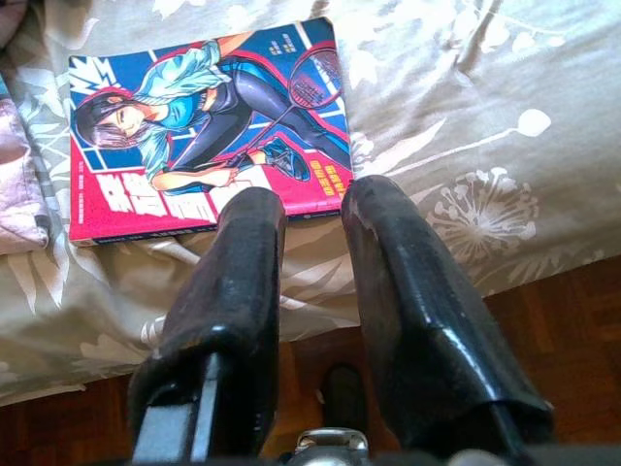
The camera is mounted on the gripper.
Quick one: depth of the point at x=494, y=244 in mm? Answer: about 276 mm
Where along the depth axis is the point at x=74, y=438, counting from the camera in mm? Answer: about 830 mm
What's the z-distance of the comic book located at x=199, y=131 from the camera in mm? Answer: about 268 mm
